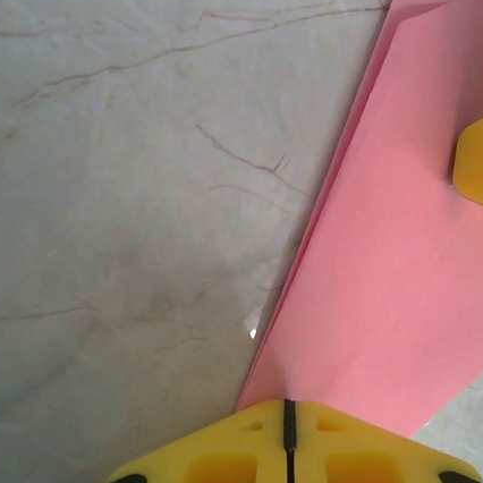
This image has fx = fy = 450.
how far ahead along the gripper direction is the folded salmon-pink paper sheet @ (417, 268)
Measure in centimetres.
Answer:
3cm
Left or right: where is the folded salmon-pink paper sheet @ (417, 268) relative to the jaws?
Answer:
Right
